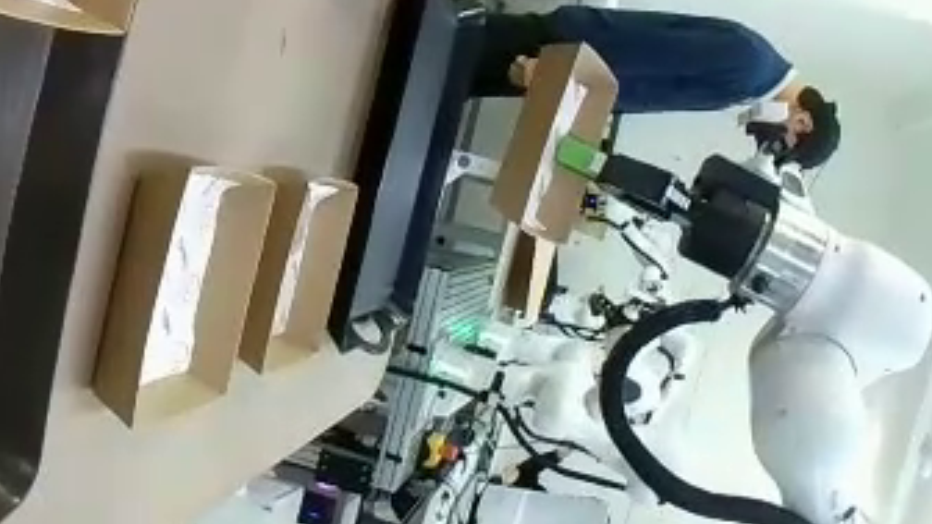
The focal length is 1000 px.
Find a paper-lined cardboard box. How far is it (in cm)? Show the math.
Location: (570, 95)
Opposite edges: (527, 227), (585, 48)
Size in pixels = sqrt((585 - 527)^2 + (227 - 48)^2) = 188 px
Physical size ≈ 14.6 cm
Depth = focal length * physical size / size in pixels = 1000 * 14.6 / 188 = 77.7 cm
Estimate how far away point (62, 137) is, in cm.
41.1
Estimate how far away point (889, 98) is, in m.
4.546
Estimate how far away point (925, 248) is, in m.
4.092
